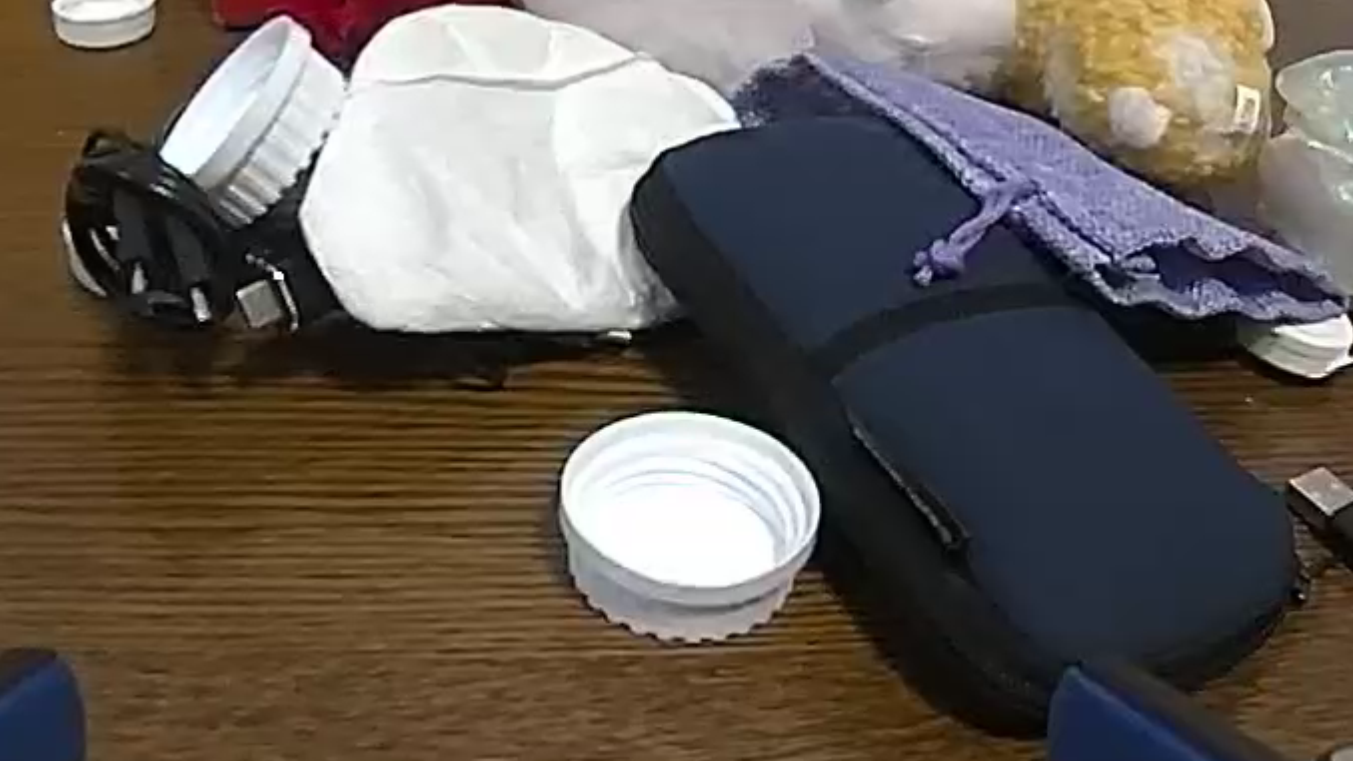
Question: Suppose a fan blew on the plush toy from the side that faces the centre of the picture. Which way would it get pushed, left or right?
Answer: Right

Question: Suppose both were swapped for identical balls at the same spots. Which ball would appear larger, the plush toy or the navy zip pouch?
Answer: The navy zip pouch

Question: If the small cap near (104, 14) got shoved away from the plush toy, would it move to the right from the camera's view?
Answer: No

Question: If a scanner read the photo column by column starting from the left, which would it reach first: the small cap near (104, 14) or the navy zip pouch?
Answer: The small cap

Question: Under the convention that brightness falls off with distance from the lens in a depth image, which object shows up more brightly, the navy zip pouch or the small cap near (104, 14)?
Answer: The navy zip pouch

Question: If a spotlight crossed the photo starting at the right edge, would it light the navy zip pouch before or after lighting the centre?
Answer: Before

